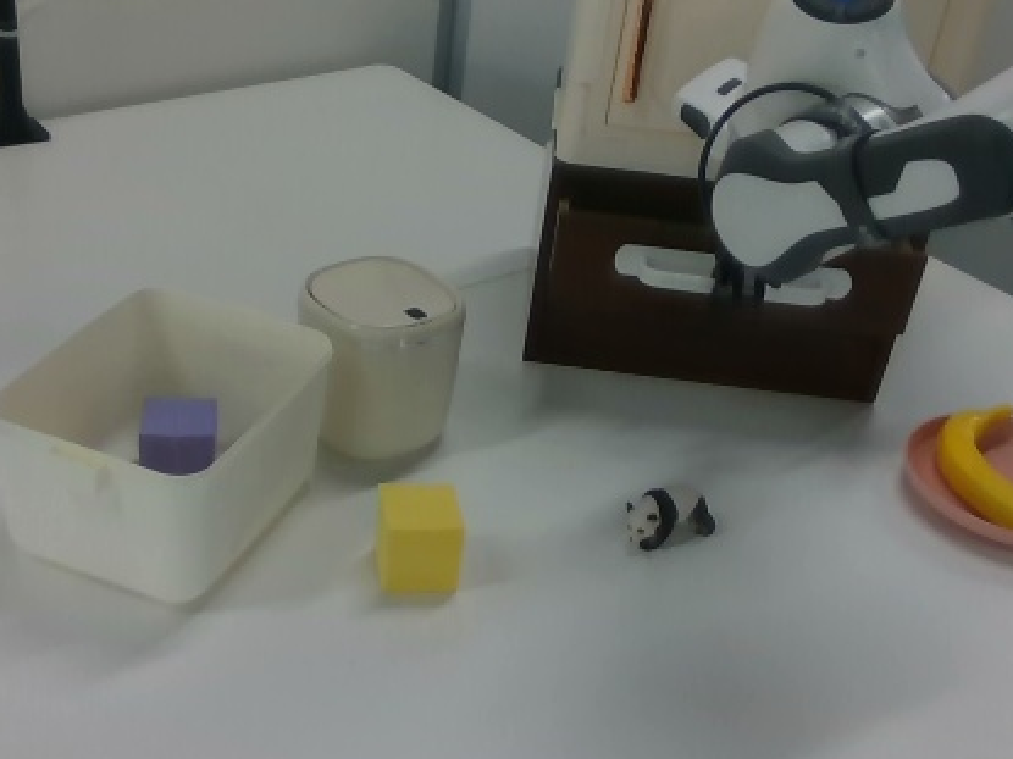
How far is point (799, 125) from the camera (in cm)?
97.8
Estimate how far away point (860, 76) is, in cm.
98.4
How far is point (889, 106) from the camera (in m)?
0.975
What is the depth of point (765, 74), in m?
1.030
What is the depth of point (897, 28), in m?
0.979
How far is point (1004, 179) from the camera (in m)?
0.804
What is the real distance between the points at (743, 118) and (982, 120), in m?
0.291
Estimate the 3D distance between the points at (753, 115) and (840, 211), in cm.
19.1
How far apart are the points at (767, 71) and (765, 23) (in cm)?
3.3
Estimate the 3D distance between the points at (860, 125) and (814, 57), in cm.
6.0
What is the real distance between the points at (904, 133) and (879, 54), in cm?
14.1
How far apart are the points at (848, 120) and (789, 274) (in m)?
0.106
